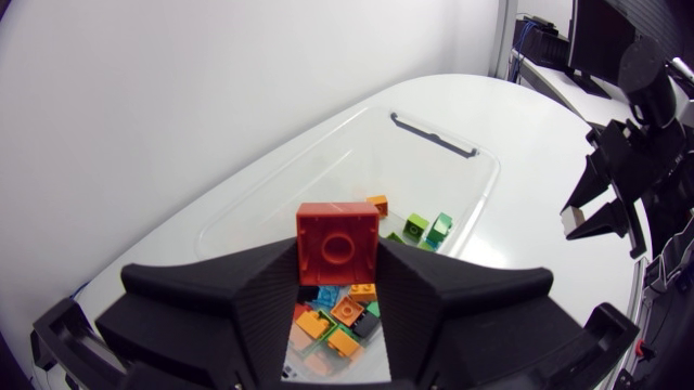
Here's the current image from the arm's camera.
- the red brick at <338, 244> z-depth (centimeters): 9.8
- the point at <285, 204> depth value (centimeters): 26.8
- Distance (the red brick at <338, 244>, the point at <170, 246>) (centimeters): 46.0
